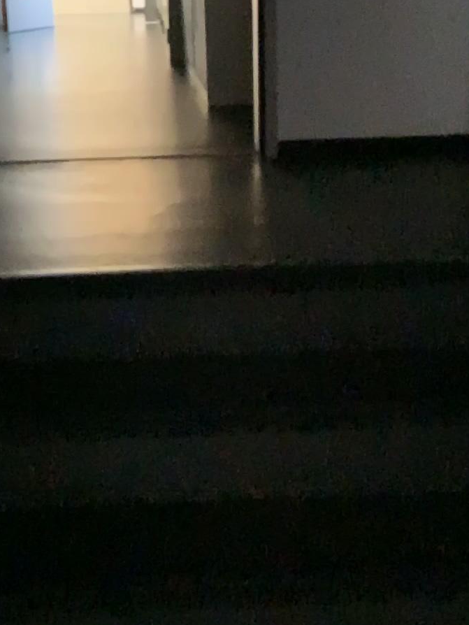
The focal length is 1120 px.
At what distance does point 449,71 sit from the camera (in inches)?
130

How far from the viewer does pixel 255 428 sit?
6.54 ft

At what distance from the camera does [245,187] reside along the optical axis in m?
2.90

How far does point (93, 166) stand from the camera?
3.20 meters

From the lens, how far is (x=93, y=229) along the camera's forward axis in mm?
2490

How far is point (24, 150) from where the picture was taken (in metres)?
3.41

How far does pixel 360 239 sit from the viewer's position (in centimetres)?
238

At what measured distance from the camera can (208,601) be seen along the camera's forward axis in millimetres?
1742
